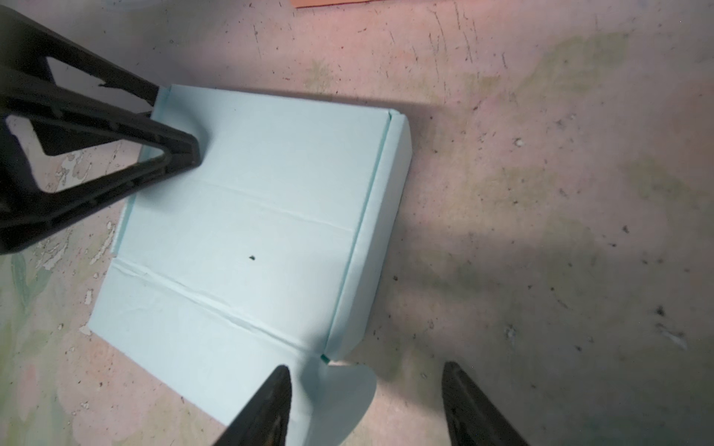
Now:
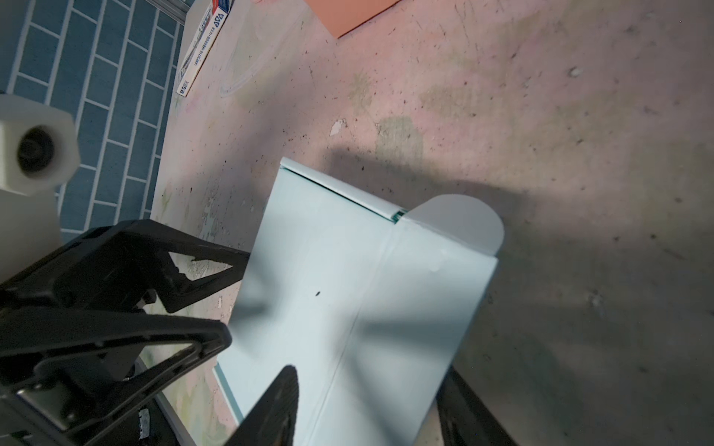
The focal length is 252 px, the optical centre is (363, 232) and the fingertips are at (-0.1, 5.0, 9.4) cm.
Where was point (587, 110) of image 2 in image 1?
[523, 178]
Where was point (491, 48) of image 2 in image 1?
[457, 92]
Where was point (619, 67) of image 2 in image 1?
[549, 151]
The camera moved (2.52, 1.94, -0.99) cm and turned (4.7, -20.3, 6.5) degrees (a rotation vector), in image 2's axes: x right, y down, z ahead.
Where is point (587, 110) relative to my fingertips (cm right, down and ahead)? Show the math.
In image 1: (523, 178)
Lens distortion: small
Corrected for the turn = (523, 178) rotated by (-4.7, 20.3, -6.5) degrees = (677, 153)
Parallax in x = 677 − 587 = 90 px
Pixels from centre = 677 − 363 = 314 px
Depth = (focal length × move right − pixels from centre × move ahead) / parallax = (252 × 2.52 − 314 × (-0.99)) / 90 = (635.04 − (-310.86)) / 90 = 945.9 / 90 = 10.5 cm
Right of the camera ≈ 9.3 cm
Down from the camera ≈ -4.8 cm
Offset = (right, down, depth) − fingertips = (9.3, -4.8, 10.5) − (-0.1, 5.0, 9.4) = (9.4, -9.8, 1.1) cm
Between the fingers? no
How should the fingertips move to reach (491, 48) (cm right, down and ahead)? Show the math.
In image 1: (457, 92)
Lens distortion: small
Corrected for the turn = (457, 92) rotated by (-4.7, 20.3, -6.5) degrees = (551, 75)
Parallax in x = 551 − 491 = 60 px
Pixels from centre = 551 − 363 = 188 px
Depth = (focal length × move right − pixels from centre × move ahead) / parallax = (252 × 2.52 − 188 × (-0.99)) / 60 = (635.04 − (-186.12)) / 60 = 821.16 / 60 = 13.7 cm
Right of the camera ≈ 7.0 cm
Down from the camera ≈ -9.5 cm
Offset = (right, down, depth) − fingertips = (7.0, -9.5, 13.7) − (-0.1, 5.0, 9.4) = (7.1, -14.5, 4.3) cm
Between the fingers? no
